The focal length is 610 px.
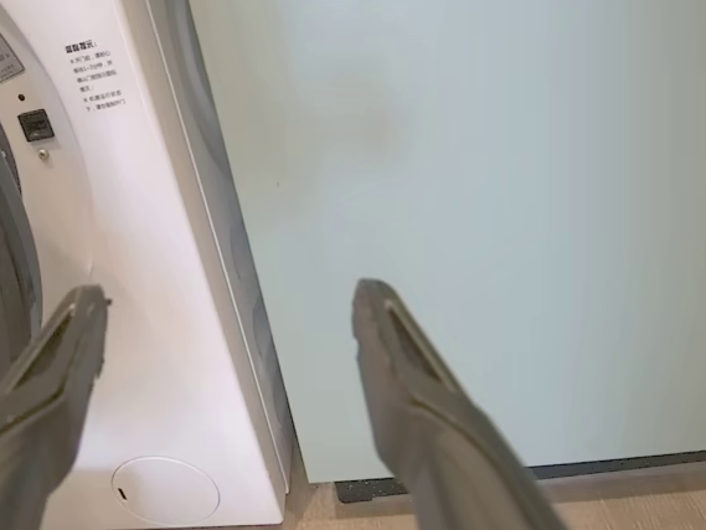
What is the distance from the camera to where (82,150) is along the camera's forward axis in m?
0.399

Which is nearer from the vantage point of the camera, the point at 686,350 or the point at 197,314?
the point at 197,314

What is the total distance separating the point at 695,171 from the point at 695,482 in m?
0.381

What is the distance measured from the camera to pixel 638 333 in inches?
21.38

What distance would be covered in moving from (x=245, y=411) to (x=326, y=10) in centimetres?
35.2

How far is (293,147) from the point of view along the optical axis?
0.422 meters

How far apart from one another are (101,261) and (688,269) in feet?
1.470

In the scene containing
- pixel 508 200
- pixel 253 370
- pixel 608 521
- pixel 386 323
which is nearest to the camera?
pixel 386 323

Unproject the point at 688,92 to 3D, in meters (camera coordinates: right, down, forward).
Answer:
(0.215, -0.114, 0.433)

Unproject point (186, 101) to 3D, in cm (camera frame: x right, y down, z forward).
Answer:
(-11.4, -11.3, 40.0)

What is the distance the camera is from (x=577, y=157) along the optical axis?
45.0 cm

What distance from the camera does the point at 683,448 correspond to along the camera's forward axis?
62.3 cm

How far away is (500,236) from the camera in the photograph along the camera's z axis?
47.9 cm

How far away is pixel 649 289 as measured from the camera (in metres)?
0.520

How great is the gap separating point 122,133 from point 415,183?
21.1cm

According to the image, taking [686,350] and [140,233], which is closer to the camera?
[140,233]

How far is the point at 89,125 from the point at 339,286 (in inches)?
8.94

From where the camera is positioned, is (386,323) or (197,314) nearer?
(386,323)

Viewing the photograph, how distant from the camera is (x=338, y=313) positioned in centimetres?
50.5

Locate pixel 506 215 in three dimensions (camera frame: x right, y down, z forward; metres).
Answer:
(0.108, -0.037, 0.470)

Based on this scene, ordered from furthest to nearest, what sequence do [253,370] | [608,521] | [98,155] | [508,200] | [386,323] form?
1. [608,521]
2. [253,370]
3. [508,200]
4. [98,155]
5. [386,323]

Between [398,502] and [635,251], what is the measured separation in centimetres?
37.1

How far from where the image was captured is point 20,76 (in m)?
0.380
